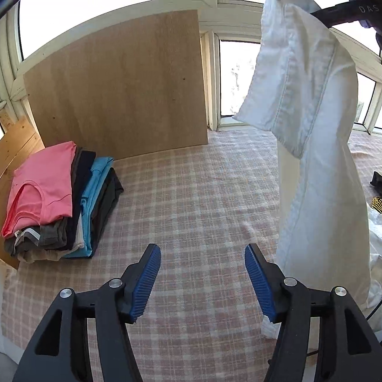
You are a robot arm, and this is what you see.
distance from camera to the checked bed @ [199, 190] (millimetres): 402
the surface at [190, 78] ↔ the checked bed @ [199, 190] distance (millimetres): 291
the surface at [83, 129] depth value (millimetres): 446
est. distance the surface at [83, 129] to the surface at [226, 120] (millimetres): 473
the surface at [190, 78] distance from lens (millimetres): 401
depth reading for the surface at [199, 292] (millimetres): 254
